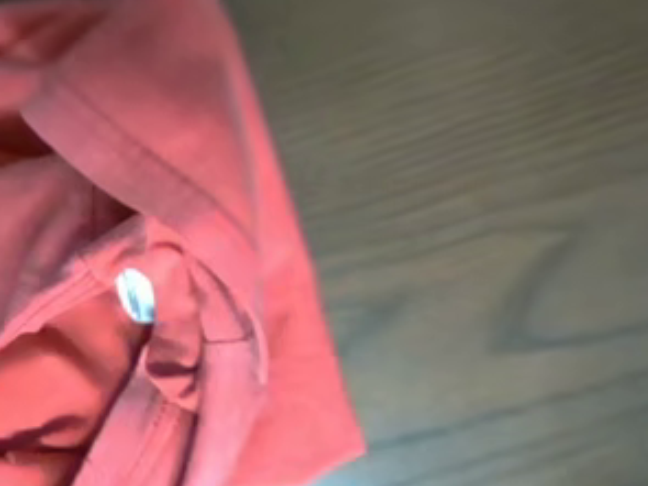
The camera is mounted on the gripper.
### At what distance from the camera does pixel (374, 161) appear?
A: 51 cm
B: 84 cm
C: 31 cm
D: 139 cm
C

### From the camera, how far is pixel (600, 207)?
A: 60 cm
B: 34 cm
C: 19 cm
B

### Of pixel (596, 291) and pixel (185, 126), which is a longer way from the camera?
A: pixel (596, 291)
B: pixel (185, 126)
A

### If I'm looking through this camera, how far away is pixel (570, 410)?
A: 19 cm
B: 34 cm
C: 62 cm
B

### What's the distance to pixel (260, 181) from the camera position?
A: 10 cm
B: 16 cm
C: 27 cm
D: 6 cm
C

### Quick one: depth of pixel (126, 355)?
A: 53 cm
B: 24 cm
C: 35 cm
B

